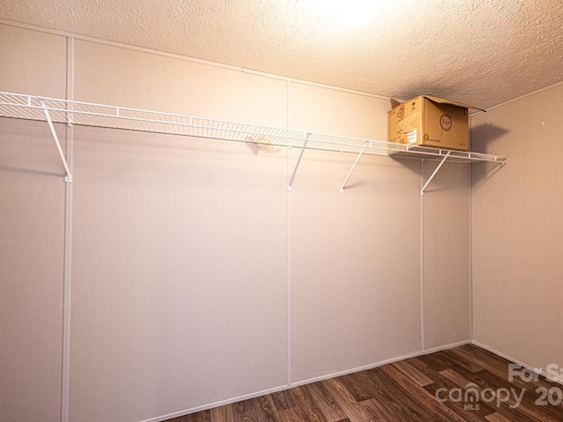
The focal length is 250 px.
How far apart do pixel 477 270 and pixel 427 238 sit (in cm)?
63

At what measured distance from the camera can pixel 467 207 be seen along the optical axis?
2.21 m

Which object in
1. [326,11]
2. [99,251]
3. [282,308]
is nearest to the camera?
[326,11]

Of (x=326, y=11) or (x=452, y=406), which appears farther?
(x=452, y=406)

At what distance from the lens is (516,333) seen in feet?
6.19

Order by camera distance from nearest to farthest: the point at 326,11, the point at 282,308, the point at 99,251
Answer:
the point at 326,11, the point at 99,251, the point at 282,308

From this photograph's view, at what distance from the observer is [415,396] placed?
5.17 feet

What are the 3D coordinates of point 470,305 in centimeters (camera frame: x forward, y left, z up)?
(220, -172, -86)

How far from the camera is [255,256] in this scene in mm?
1622

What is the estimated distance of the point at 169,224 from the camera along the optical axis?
4.85 feet

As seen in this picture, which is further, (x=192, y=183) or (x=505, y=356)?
(x=505, y=356)

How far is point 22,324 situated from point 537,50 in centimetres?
300

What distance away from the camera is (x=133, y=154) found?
142 centimetres

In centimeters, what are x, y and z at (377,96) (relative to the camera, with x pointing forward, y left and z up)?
(192, -75, 89)

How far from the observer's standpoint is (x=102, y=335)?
4.50 ft

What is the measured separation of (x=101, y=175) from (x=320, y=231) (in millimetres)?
1330

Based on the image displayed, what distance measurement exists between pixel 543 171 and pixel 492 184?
13.5 inches

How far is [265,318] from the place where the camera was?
1635mm

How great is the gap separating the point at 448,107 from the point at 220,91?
1.54m

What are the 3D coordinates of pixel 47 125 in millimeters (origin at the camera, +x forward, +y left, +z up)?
(1308, 1157, 425)

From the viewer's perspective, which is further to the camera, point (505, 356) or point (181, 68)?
point (505, 356)

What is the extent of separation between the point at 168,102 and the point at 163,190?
512 millimetres

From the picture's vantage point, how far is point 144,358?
1433mm
